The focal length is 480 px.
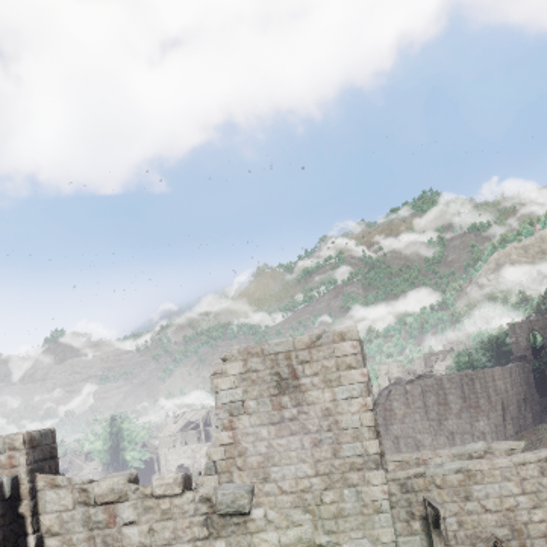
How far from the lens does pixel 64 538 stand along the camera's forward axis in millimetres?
8946

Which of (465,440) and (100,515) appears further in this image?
(465,440)

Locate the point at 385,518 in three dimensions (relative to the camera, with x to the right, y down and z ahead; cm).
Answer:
(318, 703, 1270)

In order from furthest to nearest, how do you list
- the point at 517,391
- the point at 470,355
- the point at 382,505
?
the point at 470,355 → the point at 517,391 → the point at 382,505

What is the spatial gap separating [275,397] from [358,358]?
2.75 m

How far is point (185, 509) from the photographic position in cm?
895

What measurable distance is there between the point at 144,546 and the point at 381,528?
279 inches

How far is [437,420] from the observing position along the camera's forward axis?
129ft

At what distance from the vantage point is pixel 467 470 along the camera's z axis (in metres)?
13.6

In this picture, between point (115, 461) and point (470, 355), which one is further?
point (115, 461)

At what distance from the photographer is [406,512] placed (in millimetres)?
13654

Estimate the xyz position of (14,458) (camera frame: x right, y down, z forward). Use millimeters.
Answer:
(-5201, 3787, 9205)

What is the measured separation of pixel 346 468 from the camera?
13.3 metres

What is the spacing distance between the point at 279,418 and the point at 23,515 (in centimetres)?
726

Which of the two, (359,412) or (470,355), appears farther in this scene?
(470,355)

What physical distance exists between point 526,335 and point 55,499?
66240mm

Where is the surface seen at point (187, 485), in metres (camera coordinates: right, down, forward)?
(-1.78, 4.43, 9.33)

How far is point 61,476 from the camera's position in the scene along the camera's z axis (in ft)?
30.5

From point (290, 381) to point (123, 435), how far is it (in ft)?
226

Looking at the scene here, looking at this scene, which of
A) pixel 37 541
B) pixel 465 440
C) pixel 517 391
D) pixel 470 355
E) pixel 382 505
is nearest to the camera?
pixel 37 541

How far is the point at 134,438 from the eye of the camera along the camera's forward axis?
242 feet

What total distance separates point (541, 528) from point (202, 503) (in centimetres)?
1029

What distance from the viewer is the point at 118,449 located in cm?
7345
